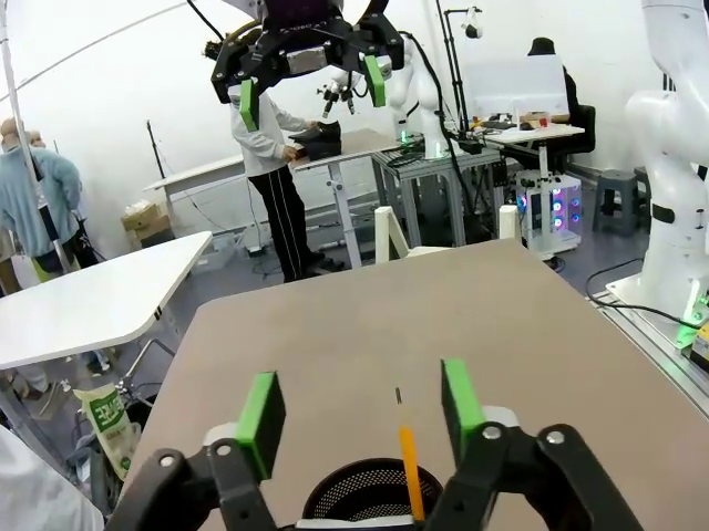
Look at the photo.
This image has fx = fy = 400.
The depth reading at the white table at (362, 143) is 237.8 centimetres.
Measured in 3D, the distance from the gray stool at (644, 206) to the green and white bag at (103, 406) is 359.3 centimetres.
